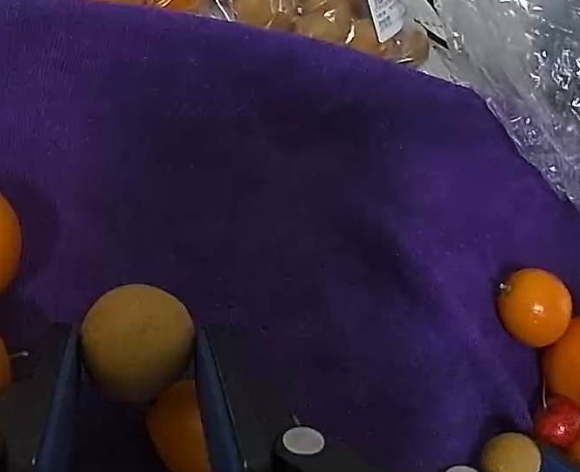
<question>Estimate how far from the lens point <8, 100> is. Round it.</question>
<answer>14 cm.</answer>
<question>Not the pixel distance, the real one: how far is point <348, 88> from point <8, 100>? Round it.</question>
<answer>12 cm.</answer>
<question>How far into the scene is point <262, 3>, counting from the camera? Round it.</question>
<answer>21 cm.</answer>
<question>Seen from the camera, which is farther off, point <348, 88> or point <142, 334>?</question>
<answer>Point <348, 88>.</answer>
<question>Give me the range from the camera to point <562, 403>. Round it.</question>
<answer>20 cm.</answer>
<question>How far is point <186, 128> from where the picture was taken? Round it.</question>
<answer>18 cm.</answer>
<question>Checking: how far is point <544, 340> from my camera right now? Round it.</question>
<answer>21 cm.</answer>
